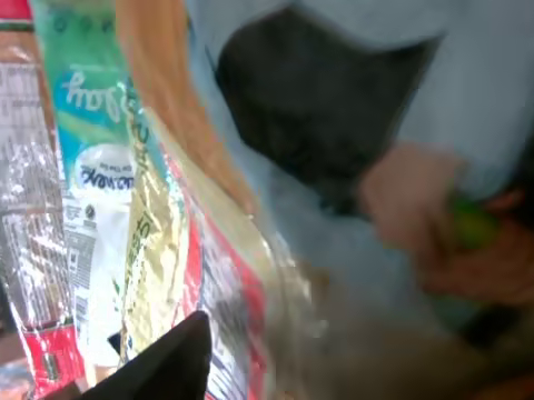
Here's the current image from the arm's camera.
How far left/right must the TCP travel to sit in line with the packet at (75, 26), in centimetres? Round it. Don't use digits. Eight centimetres to the left.
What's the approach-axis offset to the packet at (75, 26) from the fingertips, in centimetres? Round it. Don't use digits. Six centimetres.
